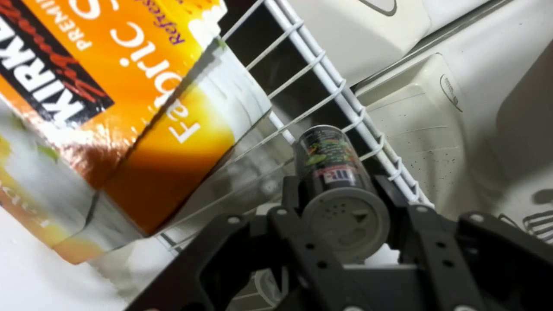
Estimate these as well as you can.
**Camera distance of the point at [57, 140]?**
11.6 centimeters

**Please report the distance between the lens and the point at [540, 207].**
52.1 centimeters

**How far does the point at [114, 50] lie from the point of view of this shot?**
12.9 centimeters

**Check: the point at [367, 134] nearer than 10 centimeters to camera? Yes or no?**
no

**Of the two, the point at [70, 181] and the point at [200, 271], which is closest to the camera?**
the point at [200, 271]

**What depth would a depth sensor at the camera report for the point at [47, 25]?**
11.9 centimeters

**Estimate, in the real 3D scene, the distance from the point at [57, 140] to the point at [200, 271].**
7.5 centimeters

